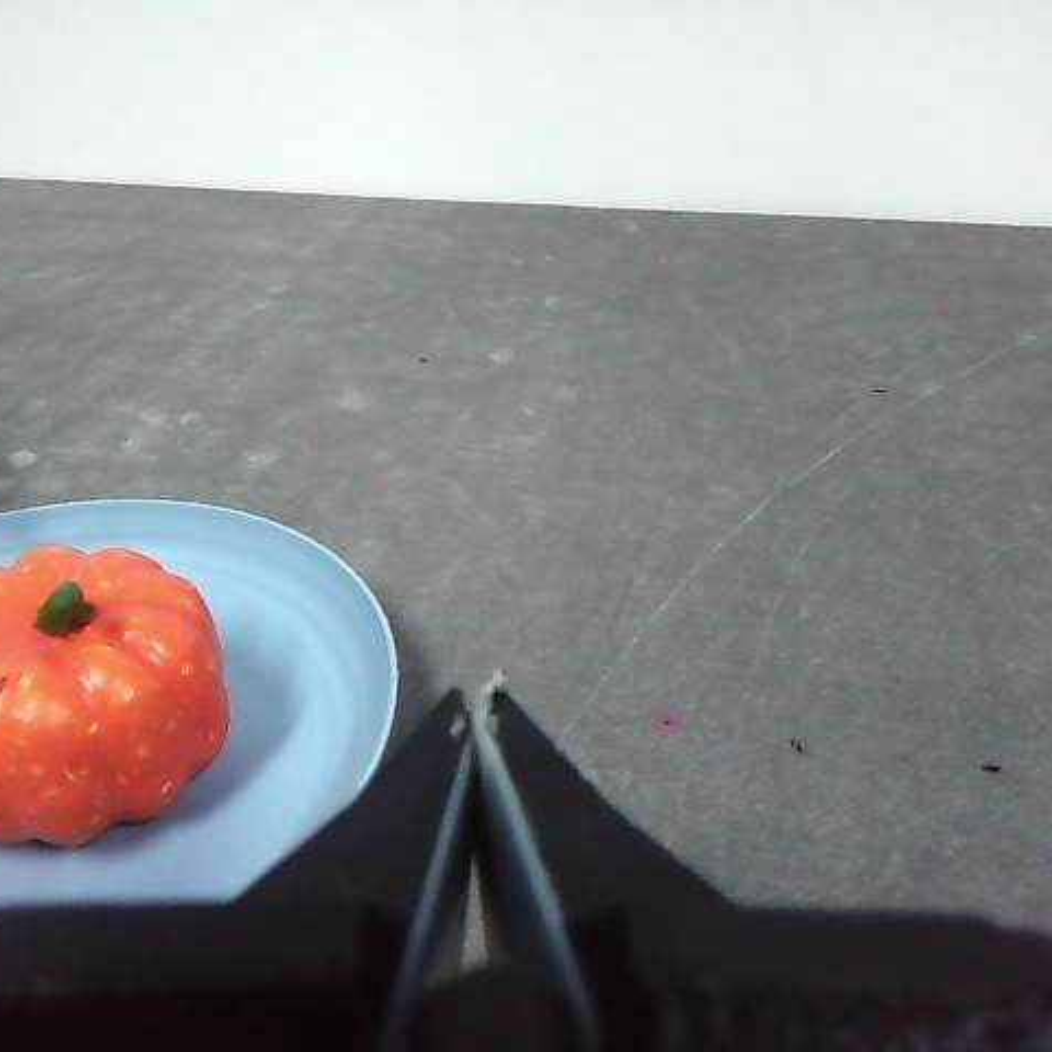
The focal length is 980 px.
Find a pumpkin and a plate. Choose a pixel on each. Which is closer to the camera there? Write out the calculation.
Pumpkin: at (55, 693), depth ≈ 22.7 cm
Plate: at (316, 636), depth ≈ 31.7 cm
Comparison: 22.7 < 31.7
Answer: pumpkin
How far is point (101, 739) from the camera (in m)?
0.230
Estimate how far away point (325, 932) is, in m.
0.056
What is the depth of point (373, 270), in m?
0.619
